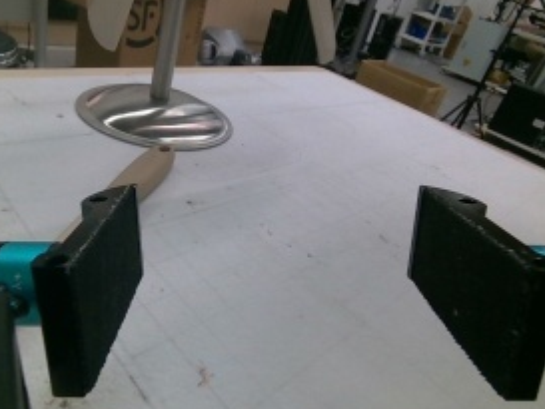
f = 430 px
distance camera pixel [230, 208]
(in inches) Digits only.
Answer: 12.2
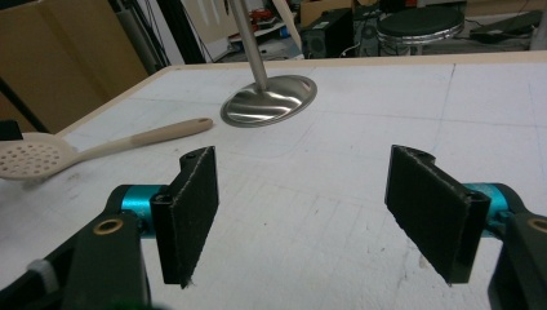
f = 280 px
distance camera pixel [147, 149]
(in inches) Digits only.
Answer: 15.7
